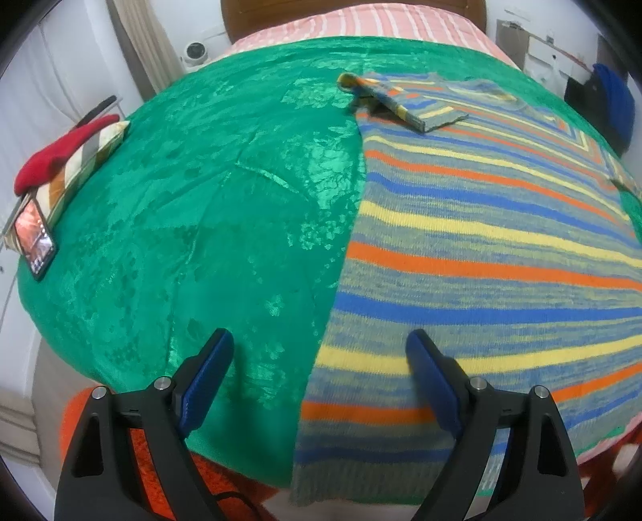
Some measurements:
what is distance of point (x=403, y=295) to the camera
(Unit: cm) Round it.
12 cm.
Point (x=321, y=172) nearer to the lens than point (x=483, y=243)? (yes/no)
No.
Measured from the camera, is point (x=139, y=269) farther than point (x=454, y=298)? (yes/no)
Yes.
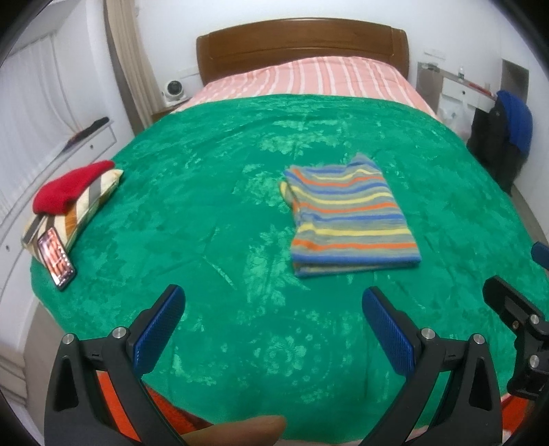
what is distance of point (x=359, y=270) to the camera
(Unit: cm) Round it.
27 cm.
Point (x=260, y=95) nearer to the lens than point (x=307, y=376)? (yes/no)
No.
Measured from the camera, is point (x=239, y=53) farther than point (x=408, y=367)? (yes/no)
Yes.
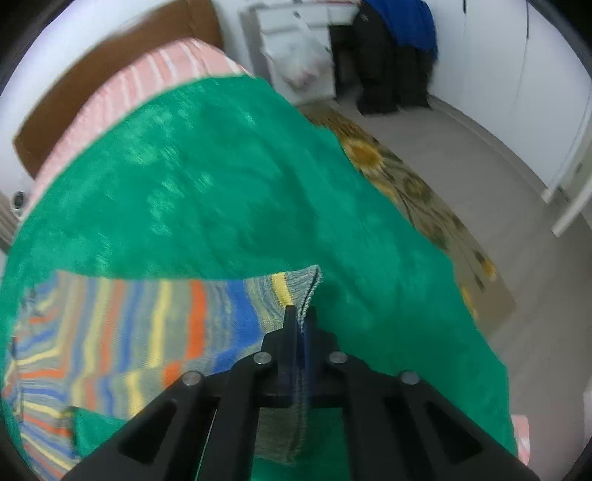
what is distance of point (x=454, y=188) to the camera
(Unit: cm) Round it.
85 cm.
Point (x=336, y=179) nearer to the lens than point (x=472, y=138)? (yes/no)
Yes.
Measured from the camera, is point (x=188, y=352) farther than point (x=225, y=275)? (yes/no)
No.
